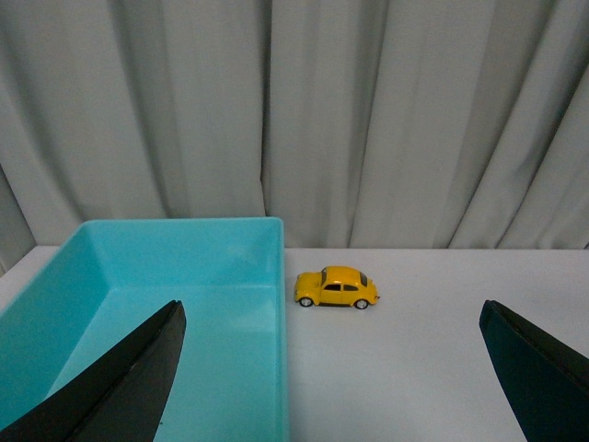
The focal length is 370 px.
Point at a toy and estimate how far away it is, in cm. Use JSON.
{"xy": [334, 285], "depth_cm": 44.6}
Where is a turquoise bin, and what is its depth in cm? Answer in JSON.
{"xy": [117, 271], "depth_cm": 47.2}
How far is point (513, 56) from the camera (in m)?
0.424
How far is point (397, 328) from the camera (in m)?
0.432
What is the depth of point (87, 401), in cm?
6.4
